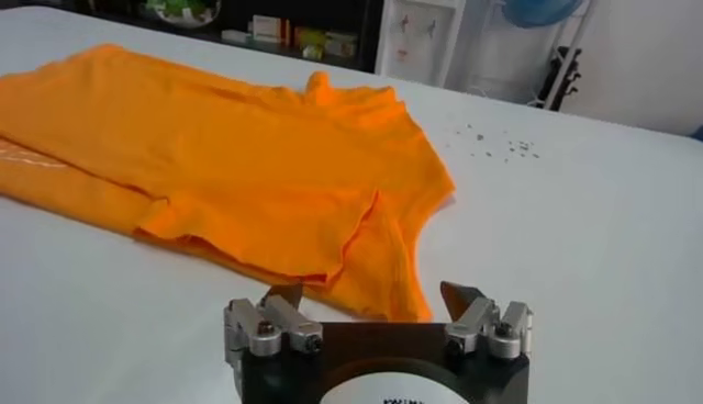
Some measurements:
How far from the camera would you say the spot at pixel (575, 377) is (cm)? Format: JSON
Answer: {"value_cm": 22.0}
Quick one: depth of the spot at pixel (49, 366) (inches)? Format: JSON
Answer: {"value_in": 7.6}
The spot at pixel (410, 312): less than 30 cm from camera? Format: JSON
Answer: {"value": true}
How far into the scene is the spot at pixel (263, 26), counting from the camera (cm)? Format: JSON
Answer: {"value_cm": 176.0}
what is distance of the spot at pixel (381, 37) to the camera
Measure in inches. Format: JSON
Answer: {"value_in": 56.5}
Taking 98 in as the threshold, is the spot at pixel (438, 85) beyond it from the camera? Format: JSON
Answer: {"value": false}
